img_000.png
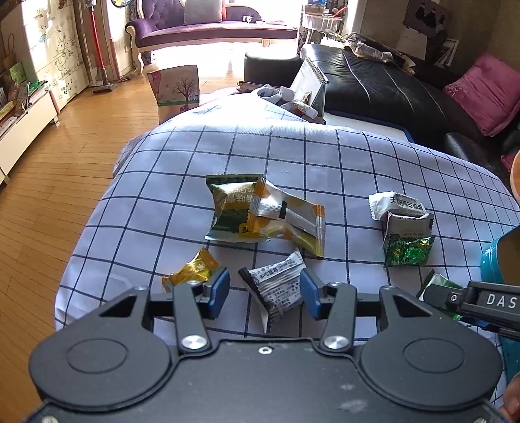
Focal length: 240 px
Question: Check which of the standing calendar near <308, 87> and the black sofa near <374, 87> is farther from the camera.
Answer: The black sofa.

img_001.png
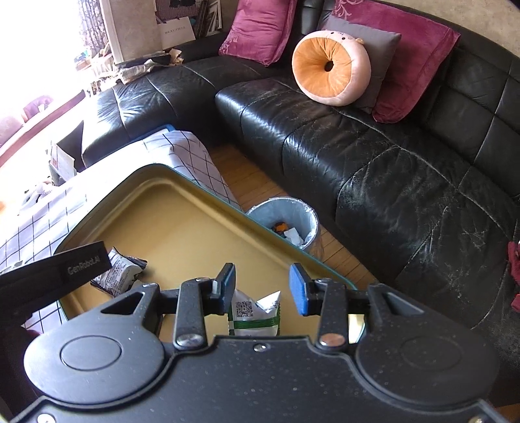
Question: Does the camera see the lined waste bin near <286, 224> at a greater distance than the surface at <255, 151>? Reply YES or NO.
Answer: NO.

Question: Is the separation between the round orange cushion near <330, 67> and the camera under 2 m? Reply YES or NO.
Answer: YES.

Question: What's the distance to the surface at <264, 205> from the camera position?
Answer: 0.763 m.

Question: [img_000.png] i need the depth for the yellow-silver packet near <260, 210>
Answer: 0.197 m.

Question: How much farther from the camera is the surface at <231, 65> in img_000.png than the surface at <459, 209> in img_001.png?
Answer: 1.551 m.

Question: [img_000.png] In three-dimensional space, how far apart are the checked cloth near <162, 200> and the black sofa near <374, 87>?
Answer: 1.191 m.

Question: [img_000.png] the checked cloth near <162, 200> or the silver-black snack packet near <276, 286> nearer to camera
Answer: The silver-black snack packet.

